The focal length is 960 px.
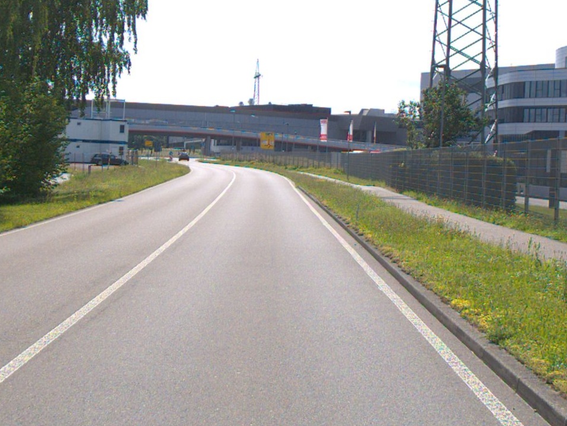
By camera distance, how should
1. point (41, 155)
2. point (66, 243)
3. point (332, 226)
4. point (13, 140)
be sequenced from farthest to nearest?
point (41, 155) > point (13, 140) > point (332, 226) > point (66, 243)

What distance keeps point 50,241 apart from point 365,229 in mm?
5837

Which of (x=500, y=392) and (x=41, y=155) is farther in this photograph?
(x=41, y=155)

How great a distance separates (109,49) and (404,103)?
1593cm

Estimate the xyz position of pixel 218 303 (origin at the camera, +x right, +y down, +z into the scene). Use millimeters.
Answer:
(-677, 891, 10031)

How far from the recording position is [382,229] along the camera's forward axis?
17.6 m

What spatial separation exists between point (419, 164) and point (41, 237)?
82.4ft

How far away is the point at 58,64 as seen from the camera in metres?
35.9

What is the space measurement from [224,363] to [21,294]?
412 centimetres

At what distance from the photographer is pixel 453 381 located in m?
6.72

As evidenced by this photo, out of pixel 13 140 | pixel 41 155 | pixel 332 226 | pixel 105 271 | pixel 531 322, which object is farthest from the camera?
pixel 41 155

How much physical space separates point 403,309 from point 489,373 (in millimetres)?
2818

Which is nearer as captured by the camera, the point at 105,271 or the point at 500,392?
the point at 500,392

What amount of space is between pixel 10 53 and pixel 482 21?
1486 inches

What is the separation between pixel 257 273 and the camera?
12.7 meters

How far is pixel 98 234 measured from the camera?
62.0 feet

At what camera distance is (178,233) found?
19.1 meters

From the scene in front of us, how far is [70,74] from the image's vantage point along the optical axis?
36789 millimetres

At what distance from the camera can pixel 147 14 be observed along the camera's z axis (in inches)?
1528

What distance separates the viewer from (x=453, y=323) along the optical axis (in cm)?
885

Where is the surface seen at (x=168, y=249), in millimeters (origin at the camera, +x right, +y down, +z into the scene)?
(-1885, 574, 15805)

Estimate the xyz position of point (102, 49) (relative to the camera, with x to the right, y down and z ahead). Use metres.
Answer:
(-7.72, -6.64, 40.56)

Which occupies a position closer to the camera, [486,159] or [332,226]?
[332,226]
